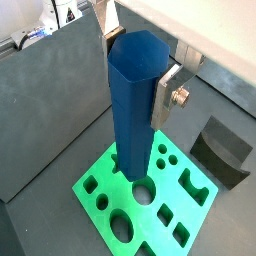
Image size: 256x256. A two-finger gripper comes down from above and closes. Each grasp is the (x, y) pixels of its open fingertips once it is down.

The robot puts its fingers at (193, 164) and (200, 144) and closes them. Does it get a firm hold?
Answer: No

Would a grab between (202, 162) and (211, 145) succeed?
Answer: Yes

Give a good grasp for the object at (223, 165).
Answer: [[229, 160], [238, 194]]

